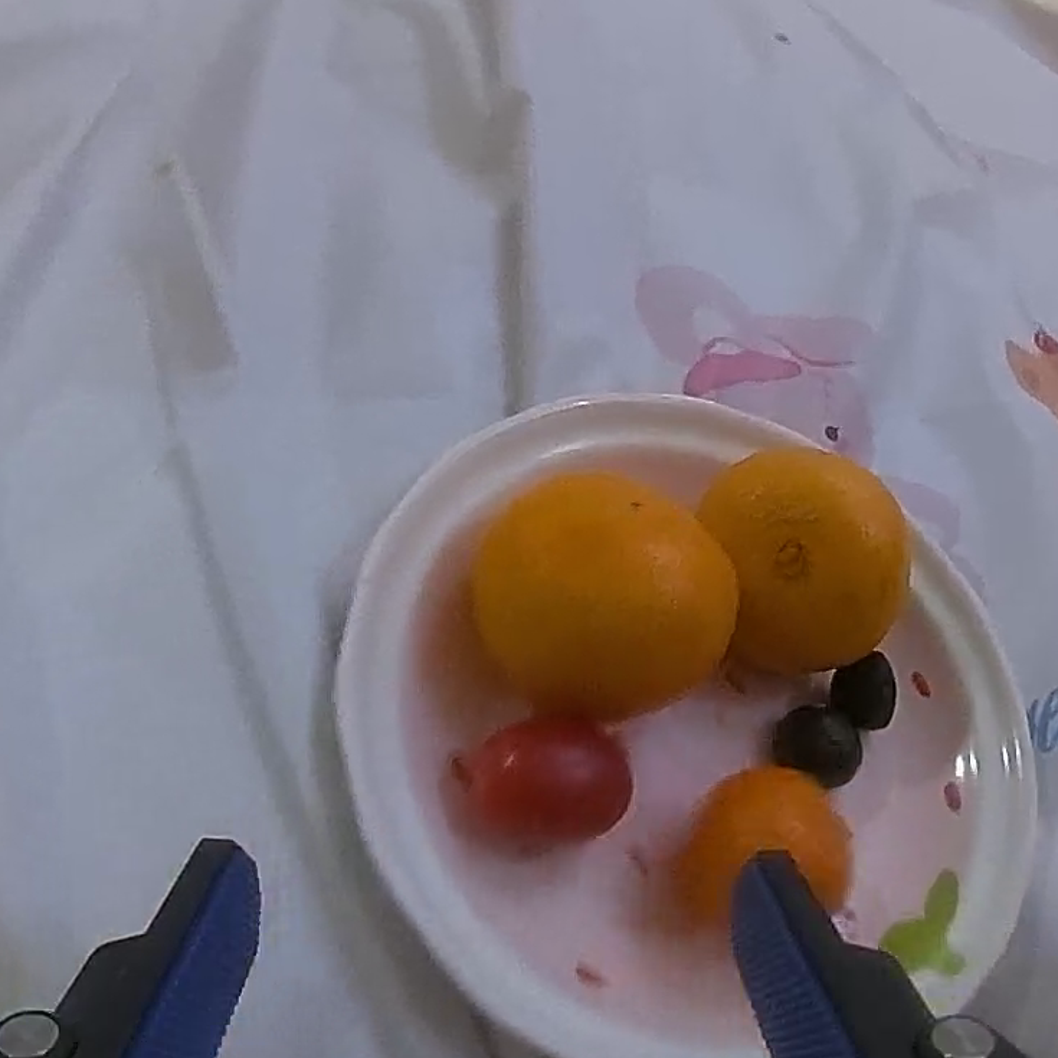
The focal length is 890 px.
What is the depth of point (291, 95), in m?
0.296
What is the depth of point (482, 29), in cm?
31.1
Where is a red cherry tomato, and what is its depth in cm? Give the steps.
Location: (539, 780)
Edge pixels: (460, 791), (629, 771)
Size in the image = √((629 − 460)² + (791 − 771)²) = 170 px
Real size ≈ 3.9 cm
Distance from the camera = focal length × real size ÷ size in the image = 890 × 3.9 ÷ 170 = 20.4 cm
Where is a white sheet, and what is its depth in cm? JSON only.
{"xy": [274, 137], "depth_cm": 28.2}
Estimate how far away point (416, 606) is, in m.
0.217
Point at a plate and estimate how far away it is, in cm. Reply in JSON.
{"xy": [570, 949], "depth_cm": 19.8}
